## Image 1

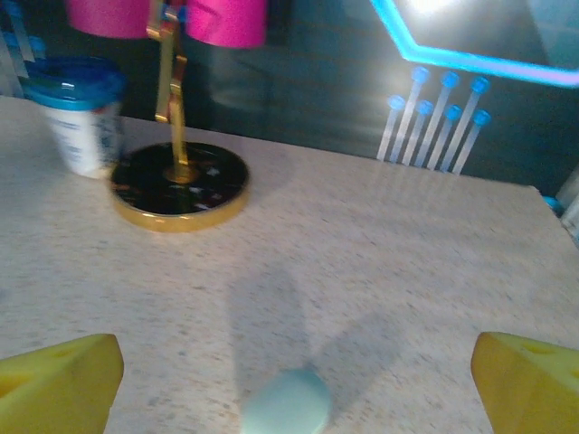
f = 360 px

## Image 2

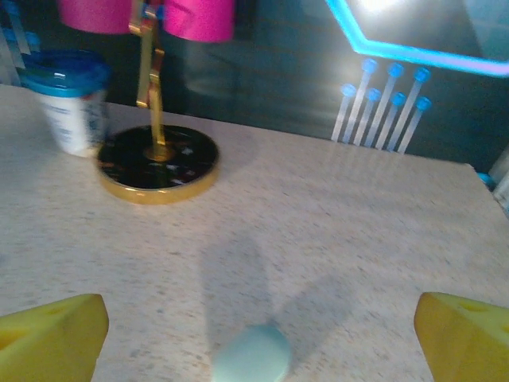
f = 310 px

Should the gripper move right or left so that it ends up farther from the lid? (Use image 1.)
right

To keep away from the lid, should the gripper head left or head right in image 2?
right

